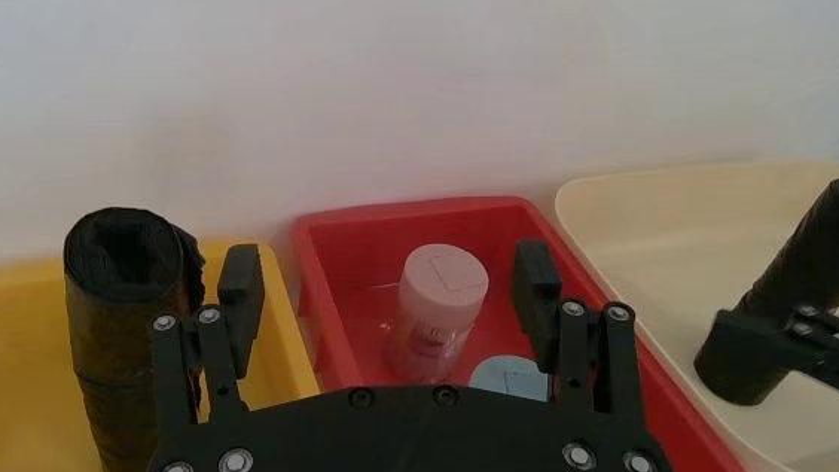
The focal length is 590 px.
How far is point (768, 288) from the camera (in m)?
0.38
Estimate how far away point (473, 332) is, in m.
0.42
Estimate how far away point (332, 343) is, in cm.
32.4
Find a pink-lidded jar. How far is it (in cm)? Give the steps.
Pixel: (442, 288)
Endpoints: (399, 305), (472, 325)
Span in pixels = √((472 − 399)² + (325 − 305)²) = 76 px
True span ≈ 4.5 cm
Distance from the camera = focal length × true span / span in pixels = 590 × 4.5 / 76 = 34.9 cm
